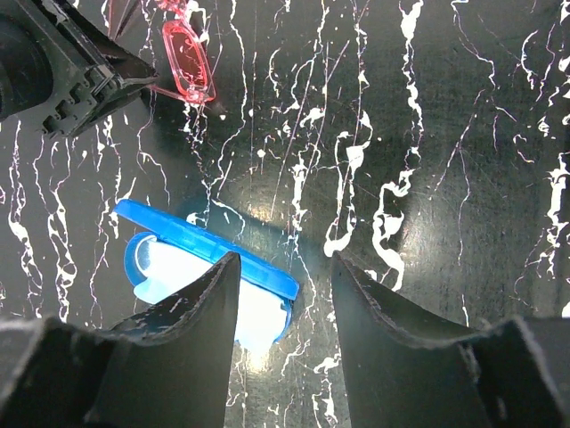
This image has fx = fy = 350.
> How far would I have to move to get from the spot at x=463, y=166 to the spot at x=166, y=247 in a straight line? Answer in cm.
25.9 centimetres.
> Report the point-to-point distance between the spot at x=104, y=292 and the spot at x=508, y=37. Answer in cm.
41.7 centimetres.
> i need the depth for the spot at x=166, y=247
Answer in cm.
31.7 centimetres.
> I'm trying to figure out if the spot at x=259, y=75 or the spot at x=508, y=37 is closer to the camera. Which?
The spot at x=508, y=37.
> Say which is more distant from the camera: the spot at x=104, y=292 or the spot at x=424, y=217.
The spot at x=104, y=292.
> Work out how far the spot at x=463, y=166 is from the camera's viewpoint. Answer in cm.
26.2 centimetres.
